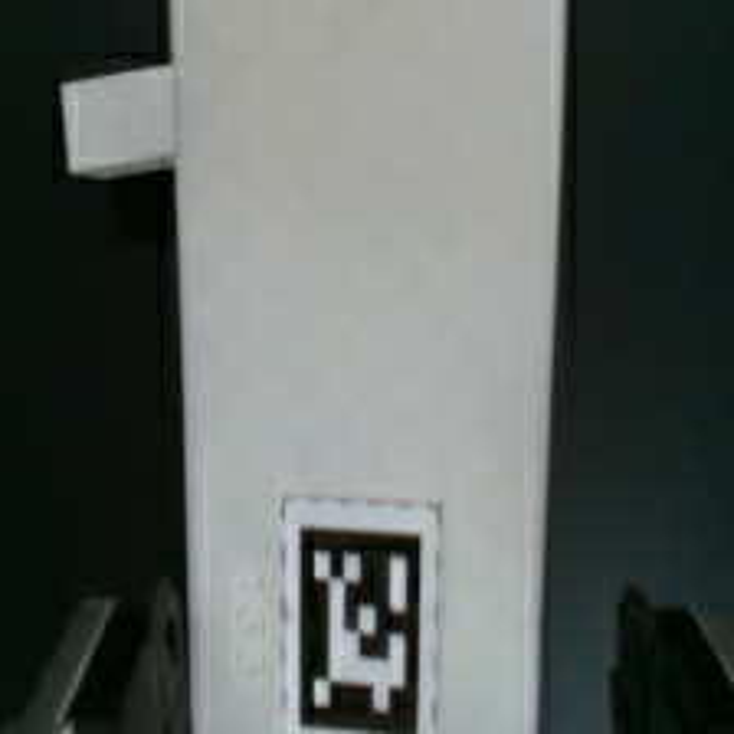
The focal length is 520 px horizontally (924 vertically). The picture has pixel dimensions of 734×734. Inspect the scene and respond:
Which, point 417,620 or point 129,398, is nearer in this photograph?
point 417,620

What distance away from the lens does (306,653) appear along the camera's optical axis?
0.283 feet

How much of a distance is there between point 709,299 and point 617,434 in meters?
0.06

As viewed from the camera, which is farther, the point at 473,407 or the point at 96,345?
the point at 96,345

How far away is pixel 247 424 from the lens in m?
0.08

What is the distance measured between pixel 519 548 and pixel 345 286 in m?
0.04

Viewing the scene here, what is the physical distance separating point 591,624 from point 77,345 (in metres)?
0.26

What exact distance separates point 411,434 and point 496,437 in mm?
13

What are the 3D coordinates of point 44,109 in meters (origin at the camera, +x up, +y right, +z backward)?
(0.065, -0.151, -0.239)

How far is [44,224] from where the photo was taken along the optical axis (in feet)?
0.80

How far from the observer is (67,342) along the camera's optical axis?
0.25m

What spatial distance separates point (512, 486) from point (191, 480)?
5.2cm

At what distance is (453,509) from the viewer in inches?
3.22

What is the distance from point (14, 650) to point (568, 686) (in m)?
0.28

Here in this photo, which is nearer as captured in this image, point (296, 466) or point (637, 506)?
point (296, 466)

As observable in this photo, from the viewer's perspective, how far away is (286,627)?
86mm

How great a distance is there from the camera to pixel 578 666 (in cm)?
26.3

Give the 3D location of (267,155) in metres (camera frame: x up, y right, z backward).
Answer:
(0.018, -0.016, -0.079)

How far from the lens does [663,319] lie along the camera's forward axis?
248mm

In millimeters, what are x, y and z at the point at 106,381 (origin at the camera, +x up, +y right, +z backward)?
(-5, -128, -250)

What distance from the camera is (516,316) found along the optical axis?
78mm
